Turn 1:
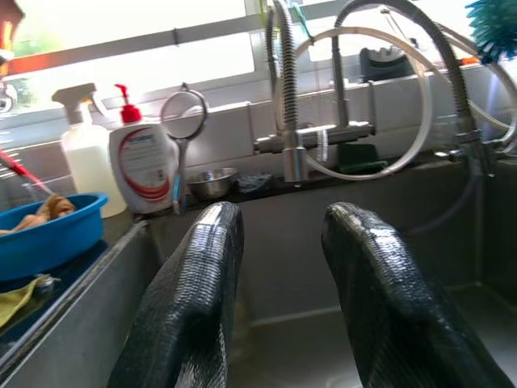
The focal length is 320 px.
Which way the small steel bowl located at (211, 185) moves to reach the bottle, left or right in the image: left.
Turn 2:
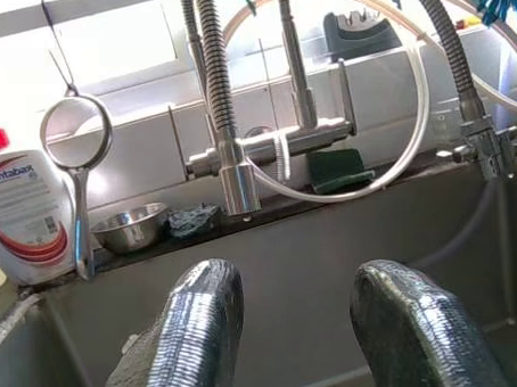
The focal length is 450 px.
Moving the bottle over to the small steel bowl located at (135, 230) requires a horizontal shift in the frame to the right.
